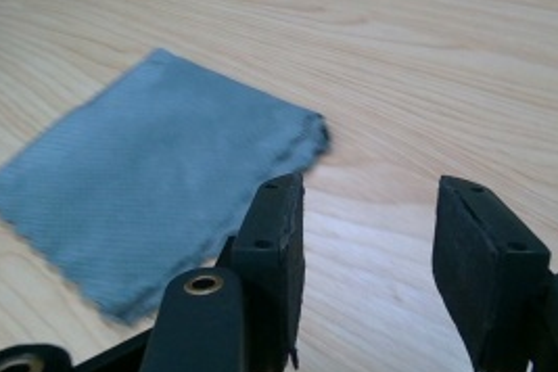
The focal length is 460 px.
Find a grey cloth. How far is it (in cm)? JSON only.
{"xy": [124, 193], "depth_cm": 20.9}
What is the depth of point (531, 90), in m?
0.22
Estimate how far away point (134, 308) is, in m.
0.17
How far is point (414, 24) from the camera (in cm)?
27.0
